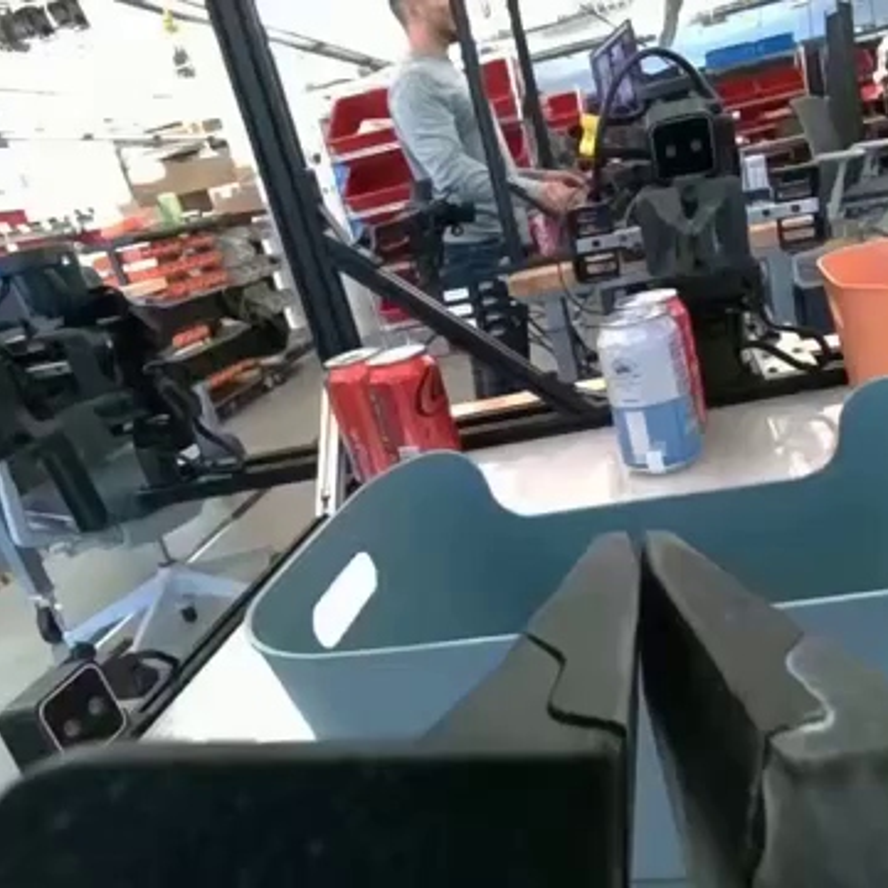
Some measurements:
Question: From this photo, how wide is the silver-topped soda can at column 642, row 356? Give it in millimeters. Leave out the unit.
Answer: 61

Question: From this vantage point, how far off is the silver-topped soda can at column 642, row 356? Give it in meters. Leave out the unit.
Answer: 0.61

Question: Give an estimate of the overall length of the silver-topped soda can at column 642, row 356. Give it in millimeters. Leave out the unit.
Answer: 129

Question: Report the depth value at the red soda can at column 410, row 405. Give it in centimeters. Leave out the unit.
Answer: 71

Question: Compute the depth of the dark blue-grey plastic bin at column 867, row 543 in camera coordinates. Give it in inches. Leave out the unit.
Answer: 15

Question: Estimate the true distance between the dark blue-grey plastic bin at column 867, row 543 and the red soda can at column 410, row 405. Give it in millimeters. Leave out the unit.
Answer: 433

